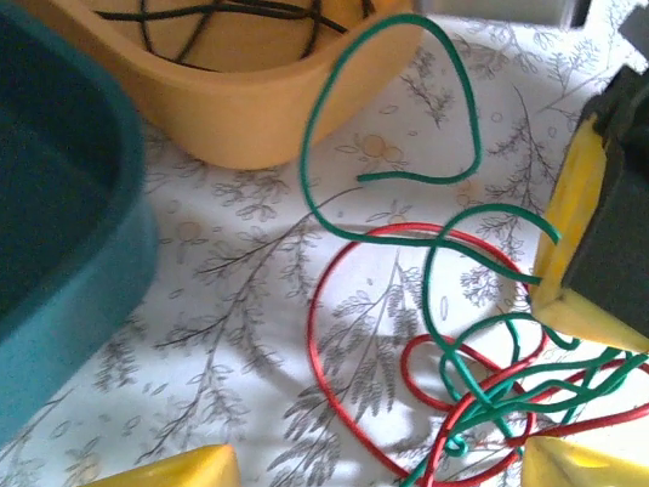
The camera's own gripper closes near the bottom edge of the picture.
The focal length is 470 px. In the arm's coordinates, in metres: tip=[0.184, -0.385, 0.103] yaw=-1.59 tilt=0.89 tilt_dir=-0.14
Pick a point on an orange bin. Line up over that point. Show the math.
Orange bin: pixel (260, 120)
Going straight down, the gripper lands at: (347, 484)
Offset right in the picture ~ -0.036 m
Offset up in the picture ~ 0.116 m
Picture right, in the arm's axes = (cos(yaw), sin(yaw)) = (cos(-1.59), sin(-1.59)) = (-0.019, -1.000)
Picture up, in the arm's axes = (-sin(yaw), cos(yaw)) = (1.000, -0.019)
Move = offset right * picture right + offset up * picture up = -0.036 * (-0.019, -1.000) + 0.116 * (1.000, -0.019) = (0.117, 0.034) m
Goal = tip + move = (0.184, -0.385) + (0.117, 0.034) = (0.301, -0.351) m
Distance to move = sqrt(0.117**2 + 0.034**2) = 0.122 m
Lined up before moving (within 0.02 m)? 0.122 >= 0.02, so no
